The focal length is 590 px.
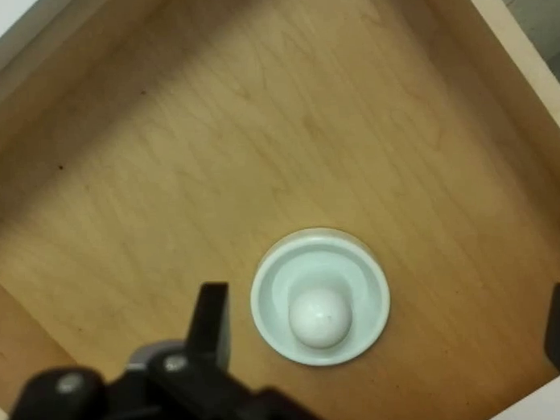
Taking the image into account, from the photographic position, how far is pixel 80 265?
0.444 meters

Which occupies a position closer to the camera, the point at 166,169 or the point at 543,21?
the point at 166,169

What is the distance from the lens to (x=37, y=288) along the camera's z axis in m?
0.450

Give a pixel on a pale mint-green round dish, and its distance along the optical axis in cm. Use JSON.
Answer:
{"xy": [320, 261], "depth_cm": 41.9}

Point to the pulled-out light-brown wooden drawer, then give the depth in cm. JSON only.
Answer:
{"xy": [247, 148], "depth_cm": 41.8}

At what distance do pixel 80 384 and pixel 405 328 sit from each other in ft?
1.222

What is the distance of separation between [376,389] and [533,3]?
80.2 centimetres

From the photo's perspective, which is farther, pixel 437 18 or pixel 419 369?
pixel 419 369

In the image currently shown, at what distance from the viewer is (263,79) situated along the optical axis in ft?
1.332

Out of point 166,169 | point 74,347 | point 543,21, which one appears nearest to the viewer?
point 166,169

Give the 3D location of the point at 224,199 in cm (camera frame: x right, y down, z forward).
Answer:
(-4.1, -0.8, 42.8)

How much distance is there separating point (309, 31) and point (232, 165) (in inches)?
4.10

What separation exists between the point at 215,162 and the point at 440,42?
0.172 meters

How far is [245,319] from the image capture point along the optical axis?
0.451 meters

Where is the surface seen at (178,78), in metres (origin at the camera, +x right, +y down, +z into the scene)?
(-0.070, -0.090, 0.409)

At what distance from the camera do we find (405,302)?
441mm

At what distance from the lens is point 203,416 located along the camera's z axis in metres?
0.094

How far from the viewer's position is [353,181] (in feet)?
1.380

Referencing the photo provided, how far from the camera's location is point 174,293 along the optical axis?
0.447 meters
